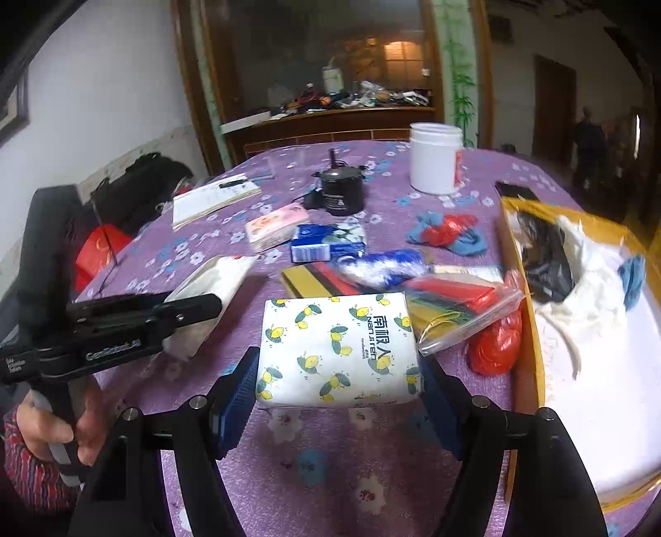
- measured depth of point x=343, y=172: 31.8 centimetres
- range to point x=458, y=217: 23.2 centimetres
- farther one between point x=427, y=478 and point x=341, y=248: point x=341, y=248
